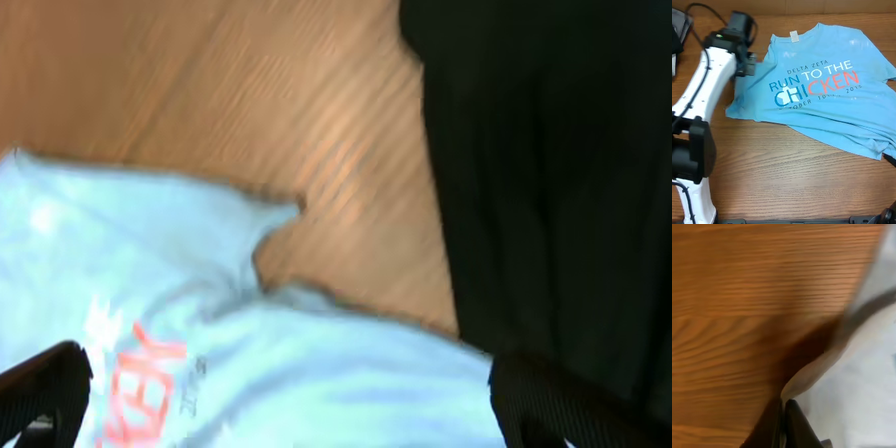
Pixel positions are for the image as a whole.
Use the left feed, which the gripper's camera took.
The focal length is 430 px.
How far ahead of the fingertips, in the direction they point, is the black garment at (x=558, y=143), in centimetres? 15.5 centimetres.
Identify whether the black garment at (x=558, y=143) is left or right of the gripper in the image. Right.
